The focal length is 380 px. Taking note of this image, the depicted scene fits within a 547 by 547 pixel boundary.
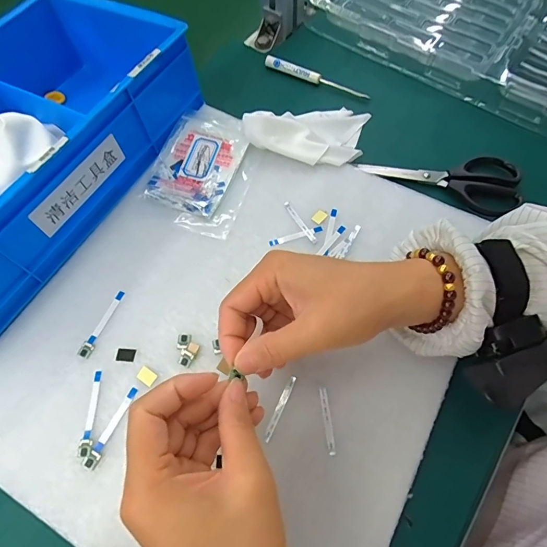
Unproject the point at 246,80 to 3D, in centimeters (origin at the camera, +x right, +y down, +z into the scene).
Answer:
(-3.3, -24.0, 47.4)

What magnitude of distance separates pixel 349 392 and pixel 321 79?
0.347m

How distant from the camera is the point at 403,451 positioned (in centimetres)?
27.4

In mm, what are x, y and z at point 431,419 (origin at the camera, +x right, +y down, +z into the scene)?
(117, 108, 281)

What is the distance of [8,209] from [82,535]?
232 millimetres

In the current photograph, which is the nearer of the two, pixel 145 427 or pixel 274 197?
pixel 145 427

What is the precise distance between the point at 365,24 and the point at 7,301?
1.570ft

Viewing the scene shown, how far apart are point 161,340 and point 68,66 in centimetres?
38.1

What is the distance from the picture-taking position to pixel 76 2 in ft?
1.307

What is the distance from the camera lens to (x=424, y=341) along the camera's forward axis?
28.5 cm

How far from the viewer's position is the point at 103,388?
294mm

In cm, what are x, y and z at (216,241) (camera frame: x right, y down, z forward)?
(-5.1, -2.9, 34.6)

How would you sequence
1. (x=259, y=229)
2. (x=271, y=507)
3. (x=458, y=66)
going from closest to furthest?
(x=271, y=507), (x=259, y=229), (x=458, y=66)

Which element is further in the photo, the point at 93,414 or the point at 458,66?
the point at 458,66

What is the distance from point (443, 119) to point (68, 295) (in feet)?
1.432

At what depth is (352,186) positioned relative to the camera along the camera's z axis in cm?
36.8

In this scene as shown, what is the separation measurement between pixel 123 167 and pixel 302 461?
302mm

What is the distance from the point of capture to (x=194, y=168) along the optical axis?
0.376m

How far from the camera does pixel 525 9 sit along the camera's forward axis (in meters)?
0.476

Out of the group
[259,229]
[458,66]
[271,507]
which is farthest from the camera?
[458,66]

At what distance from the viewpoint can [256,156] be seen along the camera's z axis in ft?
1.259

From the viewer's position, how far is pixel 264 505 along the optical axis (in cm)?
19.0

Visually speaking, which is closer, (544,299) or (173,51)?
(544,299)
